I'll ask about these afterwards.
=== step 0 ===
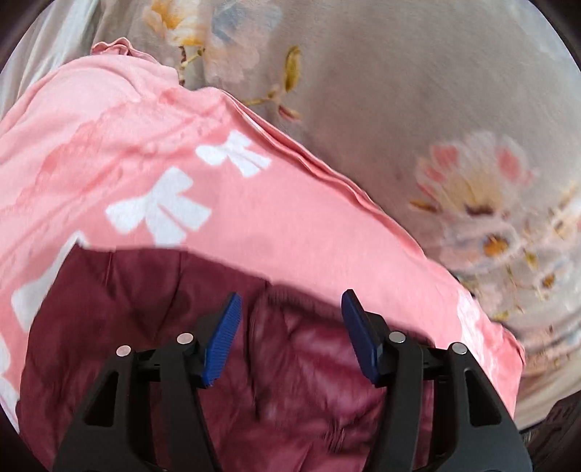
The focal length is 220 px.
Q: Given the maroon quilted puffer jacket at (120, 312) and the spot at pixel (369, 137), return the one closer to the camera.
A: maroon quilted puffer jacket at (120, 312)
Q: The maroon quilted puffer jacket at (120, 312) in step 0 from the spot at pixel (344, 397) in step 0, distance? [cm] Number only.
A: 21.4
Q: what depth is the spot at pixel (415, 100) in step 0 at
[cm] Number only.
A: 20.7
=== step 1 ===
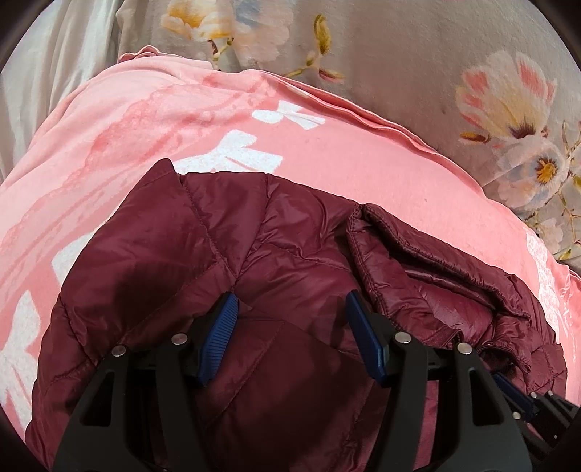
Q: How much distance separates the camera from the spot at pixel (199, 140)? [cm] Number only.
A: 23.8
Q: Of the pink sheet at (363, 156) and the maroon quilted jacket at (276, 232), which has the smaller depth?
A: maroon quilted jacket
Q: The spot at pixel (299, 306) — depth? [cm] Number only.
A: 11.9
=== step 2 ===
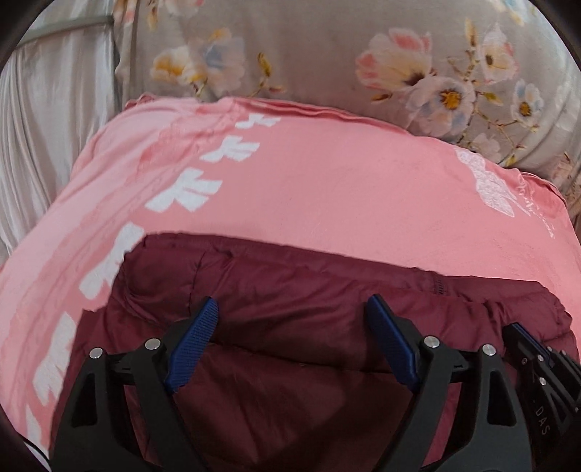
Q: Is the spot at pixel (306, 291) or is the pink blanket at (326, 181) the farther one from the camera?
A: pink blanket at (326, 181)
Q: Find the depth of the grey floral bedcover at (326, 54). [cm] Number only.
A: 37.5
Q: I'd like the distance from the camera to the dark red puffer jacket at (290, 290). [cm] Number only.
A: 11.3
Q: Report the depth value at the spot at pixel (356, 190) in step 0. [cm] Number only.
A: 36.3
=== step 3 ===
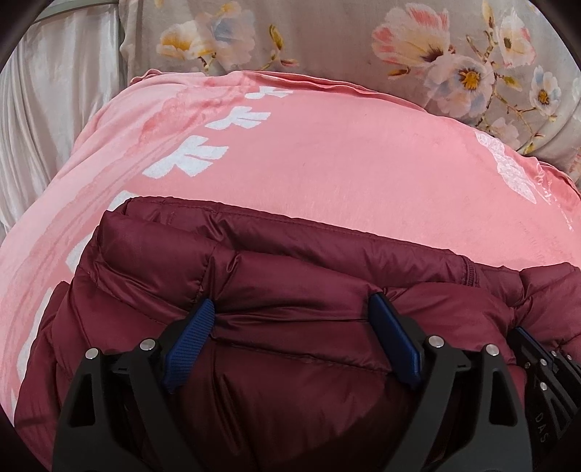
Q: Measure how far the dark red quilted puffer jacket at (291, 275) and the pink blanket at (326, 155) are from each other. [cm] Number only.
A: 21.3
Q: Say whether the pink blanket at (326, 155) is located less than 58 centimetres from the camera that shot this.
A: Yes
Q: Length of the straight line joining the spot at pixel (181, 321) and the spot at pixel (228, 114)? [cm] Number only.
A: 41.0
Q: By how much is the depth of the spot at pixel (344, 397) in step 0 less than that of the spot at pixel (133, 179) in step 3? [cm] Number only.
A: 6.2
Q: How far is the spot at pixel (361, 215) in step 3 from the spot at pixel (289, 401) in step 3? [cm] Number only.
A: 16.8
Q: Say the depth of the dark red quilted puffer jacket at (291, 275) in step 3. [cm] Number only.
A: 10.3
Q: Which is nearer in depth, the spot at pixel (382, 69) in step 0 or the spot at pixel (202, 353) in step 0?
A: spot at pixel (202, 353) in step 0
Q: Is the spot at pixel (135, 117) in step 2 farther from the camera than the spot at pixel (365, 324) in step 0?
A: Yes
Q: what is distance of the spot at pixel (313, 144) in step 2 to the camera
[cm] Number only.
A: 41.7
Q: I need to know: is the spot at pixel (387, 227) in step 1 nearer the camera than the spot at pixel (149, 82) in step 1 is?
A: Yes
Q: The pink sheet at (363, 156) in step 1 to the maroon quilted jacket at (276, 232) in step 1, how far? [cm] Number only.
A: 19.3
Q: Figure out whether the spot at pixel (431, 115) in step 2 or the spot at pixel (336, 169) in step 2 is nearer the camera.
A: spot at pixel (336, 169) in step 2
